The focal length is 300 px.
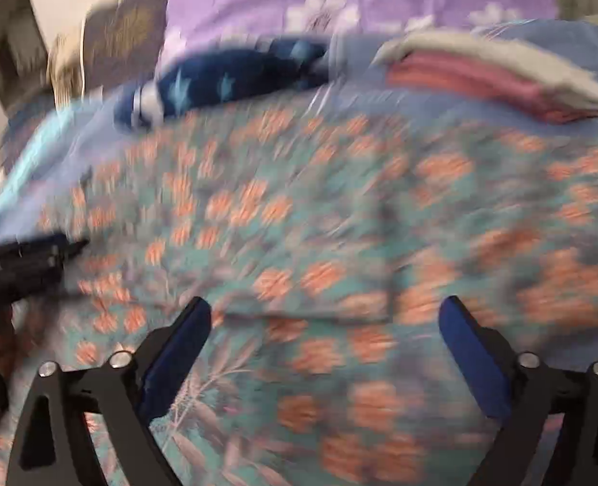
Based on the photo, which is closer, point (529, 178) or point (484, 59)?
point (529, 178)

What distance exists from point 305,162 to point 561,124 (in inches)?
8.97

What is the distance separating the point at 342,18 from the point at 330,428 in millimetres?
951

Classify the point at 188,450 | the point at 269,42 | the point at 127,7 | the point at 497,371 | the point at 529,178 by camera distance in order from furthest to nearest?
the point at 127,7, the point at 269,42, the point at 529,178, the point at 188,450, the point at 497,371

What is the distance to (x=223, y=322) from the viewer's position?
0.483 feet

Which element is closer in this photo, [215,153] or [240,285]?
[240,285]

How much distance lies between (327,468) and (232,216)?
0.16 m

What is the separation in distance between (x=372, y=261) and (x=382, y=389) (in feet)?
0.21

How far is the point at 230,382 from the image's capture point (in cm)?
12.6

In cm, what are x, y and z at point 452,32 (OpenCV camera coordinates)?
(15.8, -21.9, 22.2)

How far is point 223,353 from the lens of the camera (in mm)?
136

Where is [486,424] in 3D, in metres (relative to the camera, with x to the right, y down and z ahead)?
(0.071, 0.074, 0.083)

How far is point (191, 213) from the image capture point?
0.671 feet

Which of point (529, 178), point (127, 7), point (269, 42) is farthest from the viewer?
point (127, 7)

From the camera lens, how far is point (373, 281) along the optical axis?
5.46 inches

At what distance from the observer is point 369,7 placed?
2.164 feet

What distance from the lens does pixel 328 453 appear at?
97mm

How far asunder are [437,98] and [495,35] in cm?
44.1

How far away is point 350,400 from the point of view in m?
0.11

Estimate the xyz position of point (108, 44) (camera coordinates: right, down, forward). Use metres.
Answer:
(-0.847, -0.806, 0.854)

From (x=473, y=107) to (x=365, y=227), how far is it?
0.17 meters

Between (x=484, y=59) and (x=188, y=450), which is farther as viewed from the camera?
(x=484, y=59)

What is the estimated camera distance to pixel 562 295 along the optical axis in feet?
0.31
